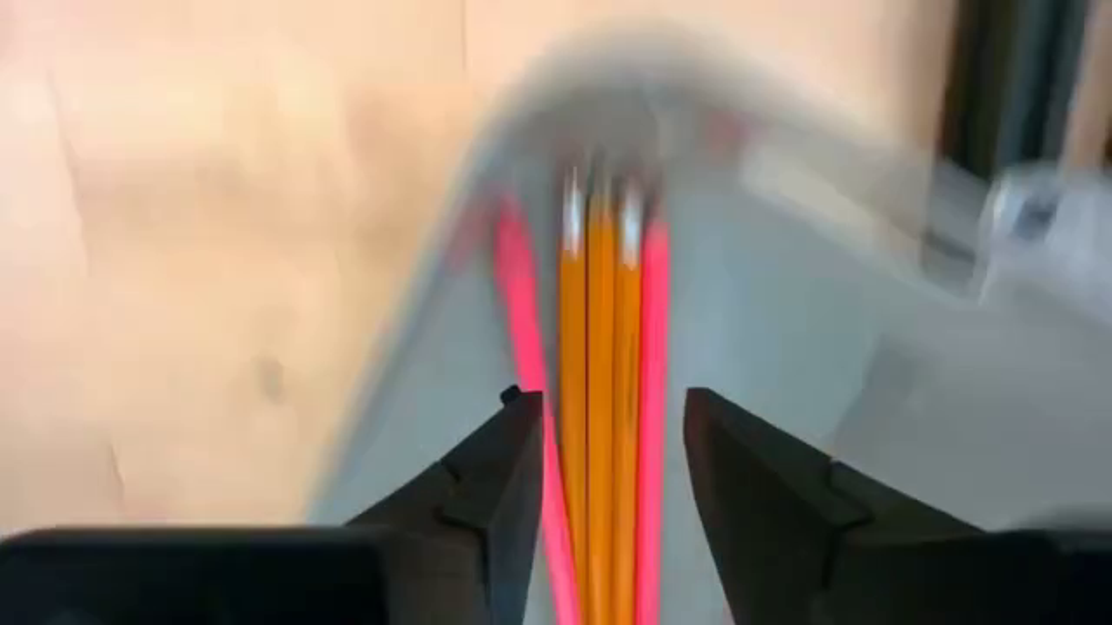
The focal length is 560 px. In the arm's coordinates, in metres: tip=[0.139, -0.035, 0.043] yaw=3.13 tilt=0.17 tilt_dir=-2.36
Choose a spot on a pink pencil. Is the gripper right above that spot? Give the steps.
Pink pencil: at (515, 268)
Spot straight below the gripper: (573, 337)
Error right in the picture ~ -0.016 m
Error up in the picture ~ 0.020 m
Picture right, in the arm's axes = (cos(yaw), sin(yaw)) = (cos(3.13), sin(3.13)) = (-1.000, 0.012)
Picture up, in the arm's axes = (-sin(yaw), cos(yaw)) = (-0.012, -1.000)
Move = error right * picture right + error up * picture up = -0.016 * (-1.000, 0.012) + 0.020 * (-0.012, -1.000) = (0.016, -0.020) m
New position = tip + move = (0.139, -0.035) + (0.016, -0.020) = (0.155, -0.055) m
Distance to move = sqrt(0.016**2 + (-0.020)**2) = 0.026 m
Lined up (within 0.02 m)? 0.026 >= 0.02, so no
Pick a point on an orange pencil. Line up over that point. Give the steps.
Orange pencil: at (600, 210)
Spot straight below the gripper: (573, 337)
Error right in the picture ~ 0.007 m
Error up in the picture ~ 0.035 m
Picture right, in the arm's axes = (cos(yaw), sin(yaw)) = (cos(3.13), sin(3.13)) = (-1.000, 0.012)
Picture up, in the arm's axes = (-sin(yaw), cos(yaw)) = (-0.012, -1.000)
Move = error right * picture right + error up * picture up = 0.007 * (-1.000, 0.012) + 0.035 * (-0.012, -1.000) = (-0.007, -0.035) m
New position = tip + move = (0.139, -0.035) + (-0.007, -0.035) = (0.132, -0.070) m
Distance to move = sqrt((-0.007)**2 + (-0.035)**2) = 0.036 m
Already lined up (within 0.02 m)? 0.036 >= 0.02, so no
